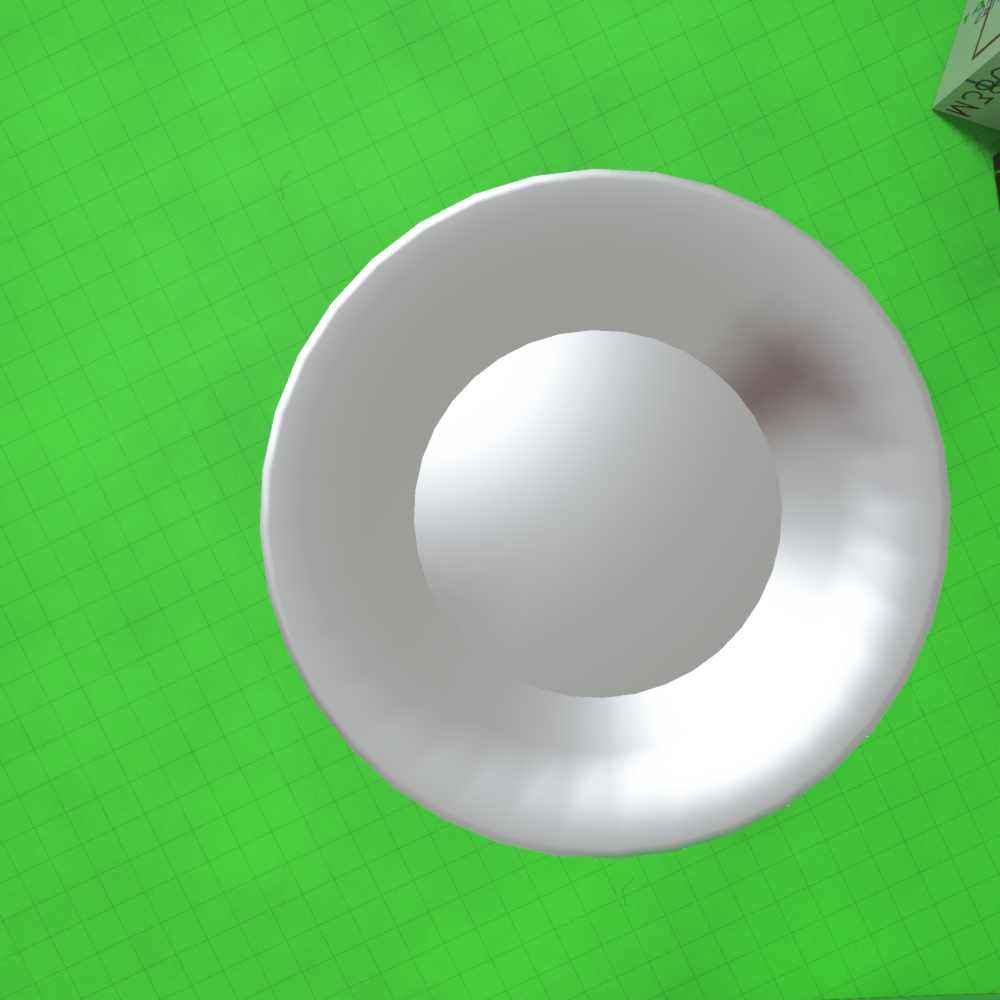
camera-to-plate located at <605, 513> distance (cm): 26.8
point <575, 0> depth value (cm): 26.7
estimated depth of point <583, 781> (cm): 26.0
distance from camera to point <750, 112> (cm): 26.8
point <977, 997> distance from lens (cm): 27.4
viewer distance to point <651, 843> (cm): 25.3
depth to point <619, 421> (cm): 26.7
